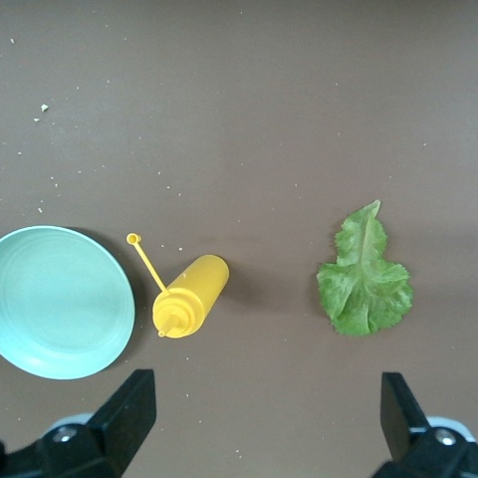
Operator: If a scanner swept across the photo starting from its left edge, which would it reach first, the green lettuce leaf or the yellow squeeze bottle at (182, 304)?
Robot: the yellow squeeze bottle
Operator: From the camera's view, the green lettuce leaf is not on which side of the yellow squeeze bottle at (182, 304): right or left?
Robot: left
